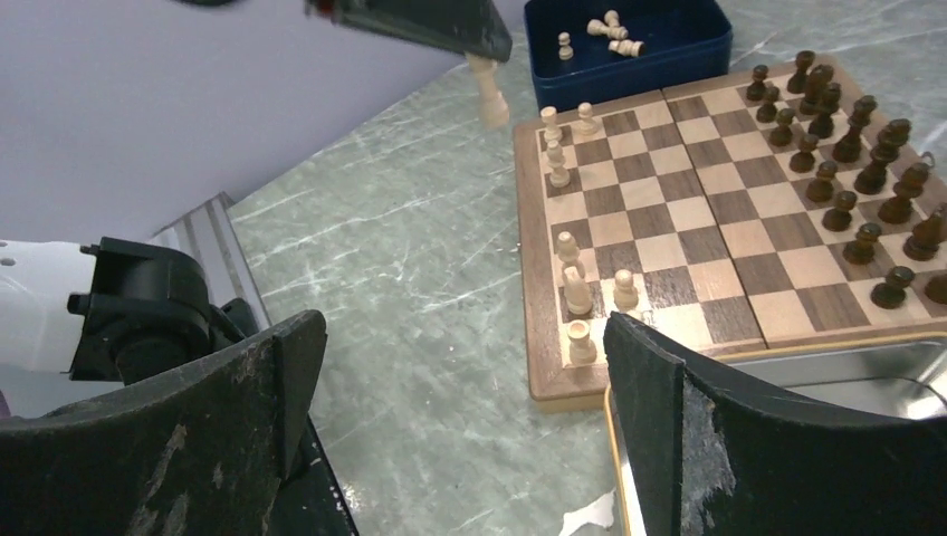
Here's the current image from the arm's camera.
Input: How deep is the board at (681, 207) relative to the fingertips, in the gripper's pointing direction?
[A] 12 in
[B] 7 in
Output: B
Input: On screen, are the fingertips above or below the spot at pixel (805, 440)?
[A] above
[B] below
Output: A
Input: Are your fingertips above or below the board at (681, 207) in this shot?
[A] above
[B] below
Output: B
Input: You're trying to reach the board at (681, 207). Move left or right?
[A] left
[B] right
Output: B
